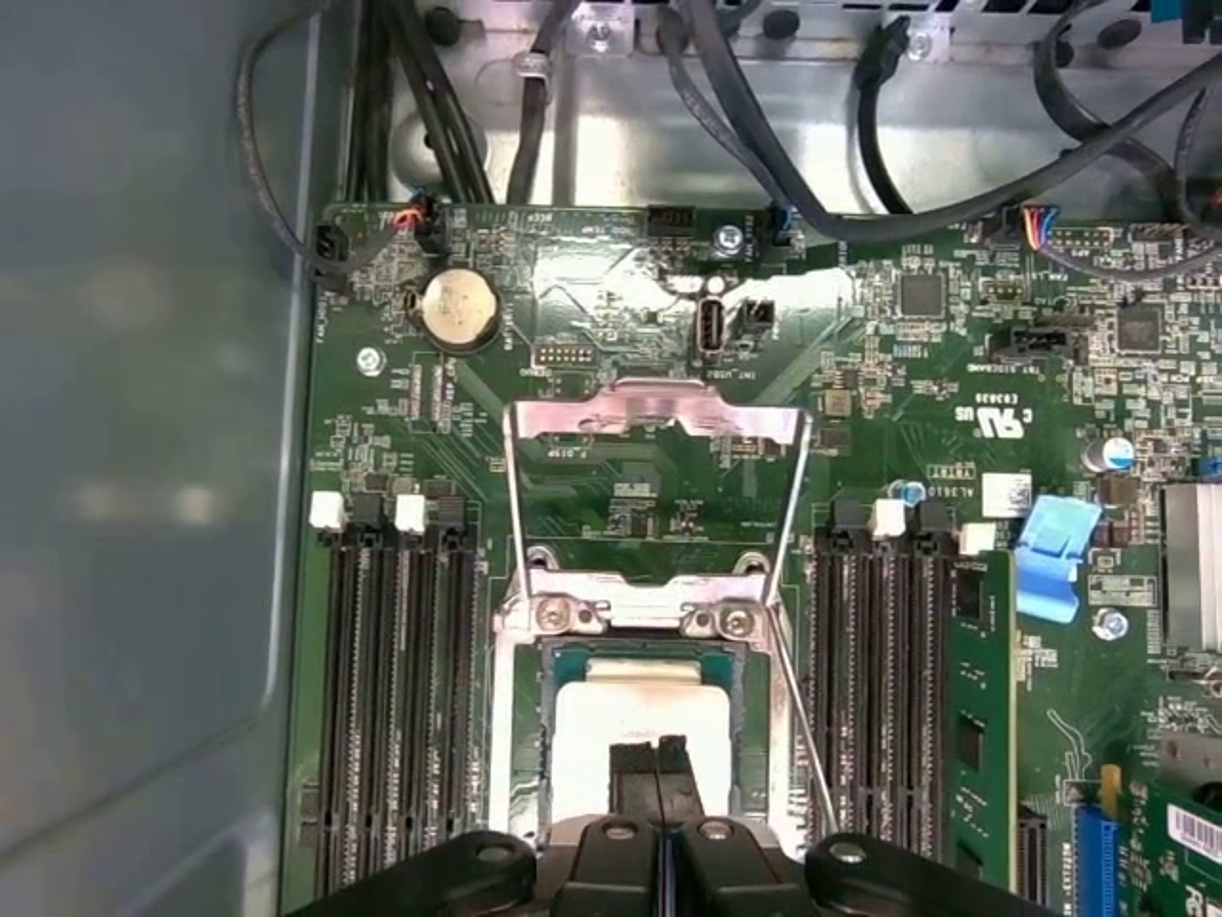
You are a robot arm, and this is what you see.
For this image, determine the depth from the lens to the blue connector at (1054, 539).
19.1 cm.
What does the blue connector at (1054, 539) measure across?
1.6 cm.
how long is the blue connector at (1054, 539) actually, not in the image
3.1 cm.
